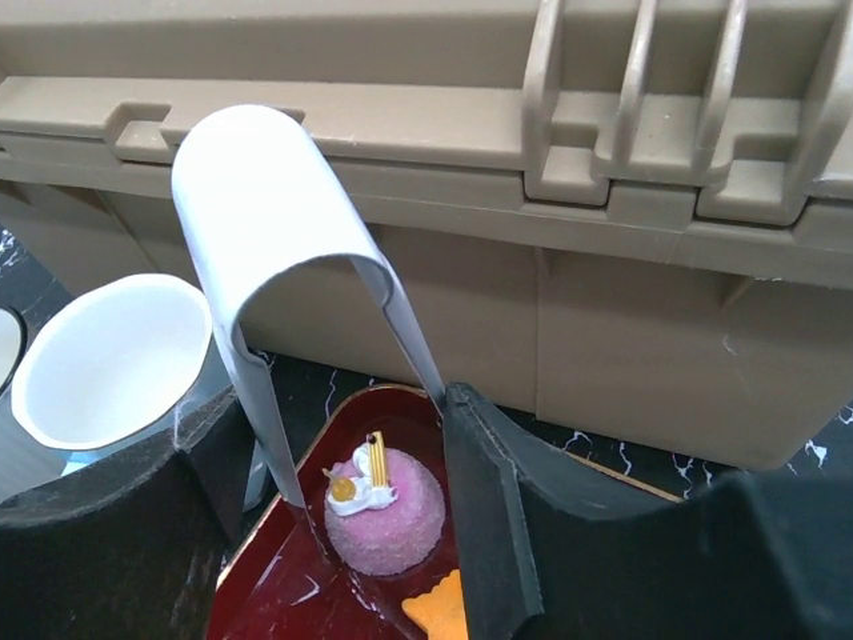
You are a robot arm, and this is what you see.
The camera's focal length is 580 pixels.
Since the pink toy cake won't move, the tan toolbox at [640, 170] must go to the left in the image to meet it.
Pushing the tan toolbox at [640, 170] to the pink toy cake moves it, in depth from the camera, farther
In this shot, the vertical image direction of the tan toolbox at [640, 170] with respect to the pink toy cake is up.
